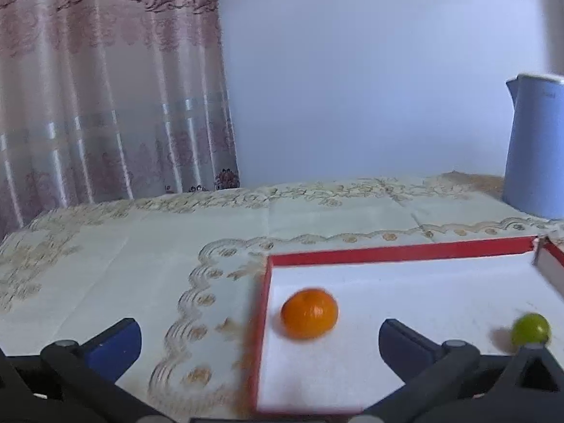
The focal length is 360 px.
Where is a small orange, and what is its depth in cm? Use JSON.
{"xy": [309, 312], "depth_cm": 26.6}
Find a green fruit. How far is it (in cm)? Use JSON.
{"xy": [530, 327], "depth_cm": 21.0}
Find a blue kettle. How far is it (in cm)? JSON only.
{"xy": [546, 172], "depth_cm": 42.9}
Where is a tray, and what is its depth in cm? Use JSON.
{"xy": [460, 290], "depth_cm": 30.8}
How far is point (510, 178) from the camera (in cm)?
49.5
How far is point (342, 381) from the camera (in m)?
0.233
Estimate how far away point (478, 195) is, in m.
0.549
